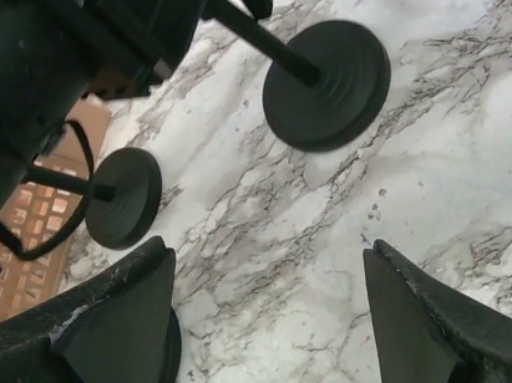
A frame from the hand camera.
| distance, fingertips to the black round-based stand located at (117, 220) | 0.38 m |
